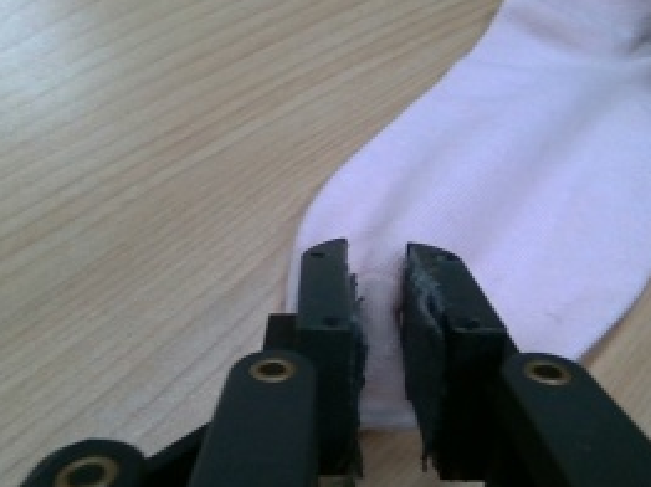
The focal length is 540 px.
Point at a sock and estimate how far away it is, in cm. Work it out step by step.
Location: (545, 170)
Edge pixels: (427, 96), (633, 297)
Apparent span = √((633 - 427)² + (297 - 96)²) = 288 px
Real span ≈ 7.5 cm
Distance = focal length × real span / apparent span = 540 × 7.5 / 288 = 14.1 cm
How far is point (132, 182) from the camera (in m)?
0.124
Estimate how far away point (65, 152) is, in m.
0.125
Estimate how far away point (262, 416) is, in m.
0.062
